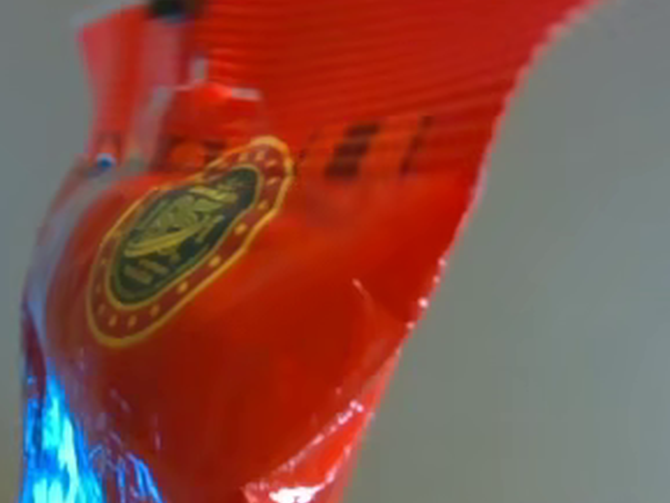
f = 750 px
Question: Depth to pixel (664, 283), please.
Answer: 32.4 cm.

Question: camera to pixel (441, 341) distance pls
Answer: 31.1 cm.

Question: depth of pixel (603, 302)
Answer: 32.1 cm.

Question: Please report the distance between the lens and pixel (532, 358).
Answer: 32.2 cm.

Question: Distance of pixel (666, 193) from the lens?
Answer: 31.2 cm.

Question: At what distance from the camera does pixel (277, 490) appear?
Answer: 6.4 cm.

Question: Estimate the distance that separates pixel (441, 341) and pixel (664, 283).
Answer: 8.9 cm.

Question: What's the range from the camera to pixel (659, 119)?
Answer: 30.1 cm.

